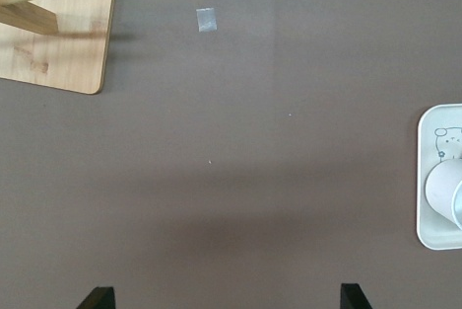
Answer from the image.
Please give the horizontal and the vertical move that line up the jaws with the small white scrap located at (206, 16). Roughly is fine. left: 55 millimetres and up: 210 millimetres
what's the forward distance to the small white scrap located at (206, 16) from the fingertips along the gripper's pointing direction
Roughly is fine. about 369 millimetres
